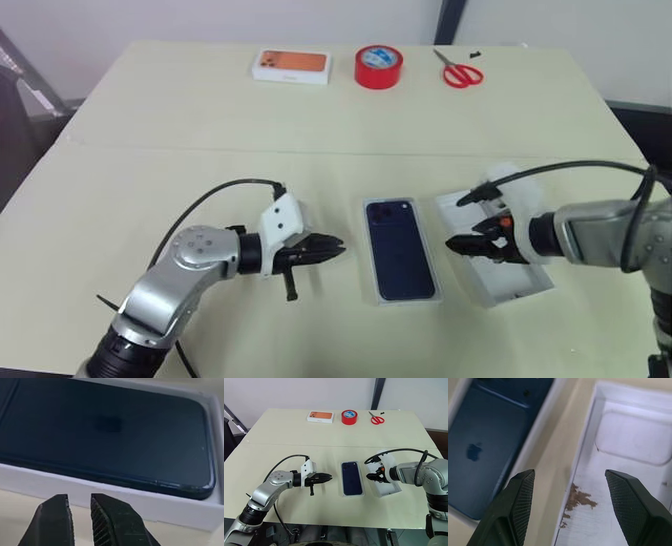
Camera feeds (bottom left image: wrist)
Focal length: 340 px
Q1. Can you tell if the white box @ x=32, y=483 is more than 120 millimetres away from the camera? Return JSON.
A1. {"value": true}

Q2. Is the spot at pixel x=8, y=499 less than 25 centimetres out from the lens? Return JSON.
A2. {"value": true}

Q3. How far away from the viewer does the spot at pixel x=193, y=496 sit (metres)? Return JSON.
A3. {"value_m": 0.177}

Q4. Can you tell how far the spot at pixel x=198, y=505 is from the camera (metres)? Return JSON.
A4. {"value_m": 0.169}

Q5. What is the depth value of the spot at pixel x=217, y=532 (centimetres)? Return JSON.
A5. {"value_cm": 18.1}

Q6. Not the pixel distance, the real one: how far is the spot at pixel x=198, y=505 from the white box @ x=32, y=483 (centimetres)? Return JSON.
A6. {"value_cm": 8.1}

